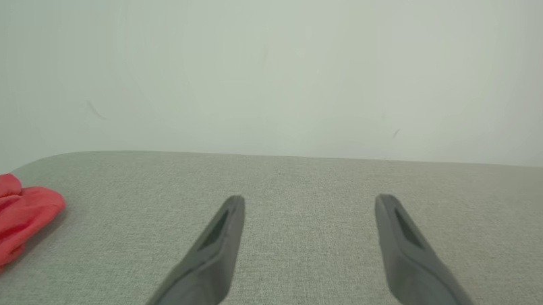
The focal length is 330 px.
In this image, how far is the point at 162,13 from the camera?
1.983 ft

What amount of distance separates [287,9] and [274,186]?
350 millimetres

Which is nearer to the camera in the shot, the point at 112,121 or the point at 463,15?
the point at 463,15

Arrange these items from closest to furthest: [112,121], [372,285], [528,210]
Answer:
1. [372,285]
2. [528,210]
3. [112,121]

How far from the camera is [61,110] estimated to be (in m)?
0.668

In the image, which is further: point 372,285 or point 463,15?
point 463,15

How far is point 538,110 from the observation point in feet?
2.031

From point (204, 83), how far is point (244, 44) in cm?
10.5

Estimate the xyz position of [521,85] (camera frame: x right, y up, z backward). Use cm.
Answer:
(49.1, 13.7, -60.6)

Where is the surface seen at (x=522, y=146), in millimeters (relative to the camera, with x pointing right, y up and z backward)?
(538, 17, -646)

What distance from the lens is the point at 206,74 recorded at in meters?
0.634

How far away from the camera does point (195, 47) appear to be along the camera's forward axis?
0.619 meters

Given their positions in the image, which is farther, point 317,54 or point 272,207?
point 317,54

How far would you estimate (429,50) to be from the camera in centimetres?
59.8

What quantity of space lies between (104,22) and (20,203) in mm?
406

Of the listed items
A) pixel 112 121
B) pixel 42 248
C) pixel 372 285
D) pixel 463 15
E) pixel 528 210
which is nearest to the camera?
pixel 372 285

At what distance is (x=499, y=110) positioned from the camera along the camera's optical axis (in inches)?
24.61

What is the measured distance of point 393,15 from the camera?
583mm

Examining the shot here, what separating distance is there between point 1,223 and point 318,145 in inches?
20.02

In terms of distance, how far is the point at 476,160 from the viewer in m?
0.660

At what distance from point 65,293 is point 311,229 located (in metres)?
0.208

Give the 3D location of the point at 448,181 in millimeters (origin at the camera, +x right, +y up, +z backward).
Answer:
(240, -38, -418)

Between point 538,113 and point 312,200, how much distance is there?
582 mm
